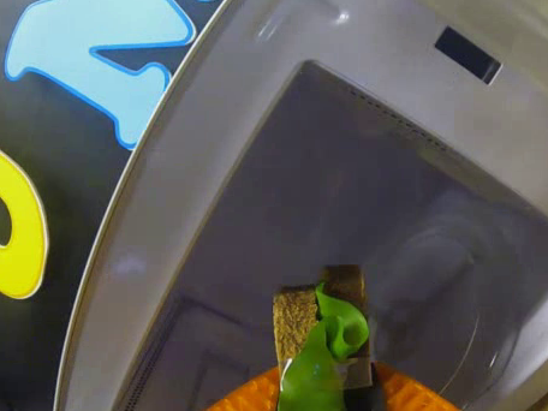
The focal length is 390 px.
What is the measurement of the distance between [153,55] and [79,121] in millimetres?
135

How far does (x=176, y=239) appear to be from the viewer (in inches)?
4.82

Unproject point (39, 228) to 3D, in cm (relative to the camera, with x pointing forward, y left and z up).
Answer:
(49.9, 34.4, -3.6)

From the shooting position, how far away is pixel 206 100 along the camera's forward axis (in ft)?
0.355

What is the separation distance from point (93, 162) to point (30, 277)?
24.5 cm

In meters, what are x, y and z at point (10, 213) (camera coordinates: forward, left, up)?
(0.499, 0.402, -0.011)

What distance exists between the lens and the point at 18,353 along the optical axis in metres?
0.564

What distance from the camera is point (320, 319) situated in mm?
117

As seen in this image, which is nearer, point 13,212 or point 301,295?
point 301,295

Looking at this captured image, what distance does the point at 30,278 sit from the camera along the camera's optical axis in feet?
1.713

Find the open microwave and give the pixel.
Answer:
(393, 162)

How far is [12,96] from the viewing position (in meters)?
0.451

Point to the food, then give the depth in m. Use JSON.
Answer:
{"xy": [317, 389], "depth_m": 0.094}

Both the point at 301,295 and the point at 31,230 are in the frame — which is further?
the point at 31,230

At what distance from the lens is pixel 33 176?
0.479 m

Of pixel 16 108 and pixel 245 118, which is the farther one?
pixel 16 108

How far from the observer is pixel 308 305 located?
0.123 meters

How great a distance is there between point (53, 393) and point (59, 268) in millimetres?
321

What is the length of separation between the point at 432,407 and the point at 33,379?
767 mm
